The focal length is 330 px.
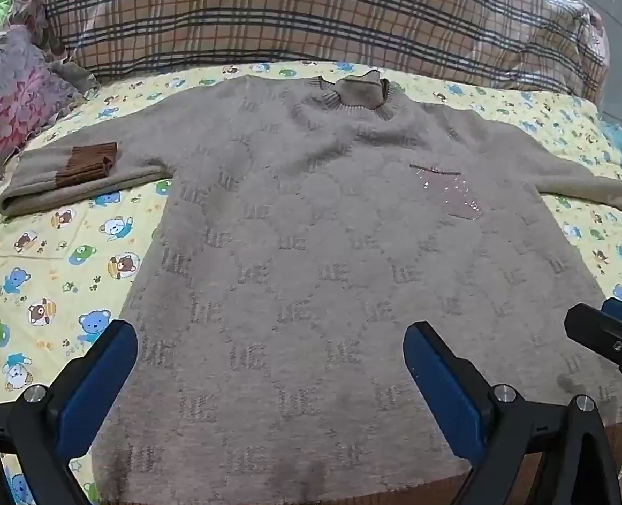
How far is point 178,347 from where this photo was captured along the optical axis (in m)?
0.196

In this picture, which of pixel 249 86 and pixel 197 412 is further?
pixel 249 86

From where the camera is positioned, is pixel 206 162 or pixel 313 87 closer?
pixel 206 162

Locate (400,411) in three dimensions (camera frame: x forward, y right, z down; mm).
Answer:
(190, 60, 103)

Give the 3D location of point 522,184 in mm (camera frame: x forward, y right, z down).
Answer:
(364, 283, -82)

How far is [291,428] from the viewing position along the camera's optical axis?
17.3 centimetres

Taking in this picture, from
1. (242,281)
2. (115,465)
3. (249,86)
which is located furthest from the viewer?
(249,86)

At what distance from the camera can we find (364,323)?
225 millimetres

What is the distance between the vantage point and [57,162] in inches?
12.21

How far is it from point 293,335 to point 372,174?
0.210m

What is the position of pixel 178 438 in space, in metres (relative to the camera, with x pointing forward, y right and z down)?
(0.159, -0.073, 0.111)

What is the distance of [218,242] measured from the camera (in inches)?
10.62

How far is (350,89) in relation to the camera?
1.439 feet

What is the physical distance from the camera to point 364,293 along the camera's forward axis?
24.2 cm

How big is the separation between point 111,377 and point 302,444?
0.126 m

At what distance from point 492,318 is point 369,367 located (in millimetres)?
124

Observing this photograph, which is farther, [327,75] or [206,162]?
[327,75]

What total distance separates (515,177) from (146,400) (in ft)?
1.525

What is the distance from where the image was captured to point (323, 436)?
174 millimetres

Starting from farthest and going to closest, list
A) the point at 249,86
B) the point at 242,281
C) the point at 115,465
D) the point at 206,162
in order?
the point at 249,86, the point at 206,162, the point at 242,281, the point at 115,465

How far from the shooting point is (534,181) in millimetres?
371

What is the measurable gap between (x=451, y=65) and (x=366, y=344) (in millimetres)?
589

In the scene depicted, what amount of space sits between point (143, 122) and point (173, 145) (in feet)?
0.276
